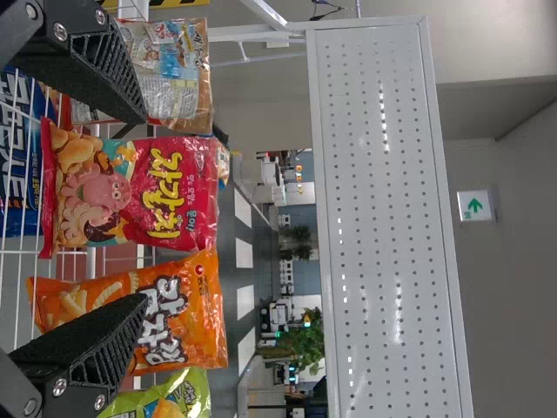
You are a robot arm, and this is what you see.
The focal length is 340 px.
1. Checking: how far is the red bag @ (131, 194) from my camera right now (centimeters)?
About 43.5 cm
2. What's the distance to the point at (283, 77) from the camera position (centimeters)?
About 178.2 cm
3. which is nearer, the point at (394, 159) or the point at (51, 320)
The point at (51, 320)
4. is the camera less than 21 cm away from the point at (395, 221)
No
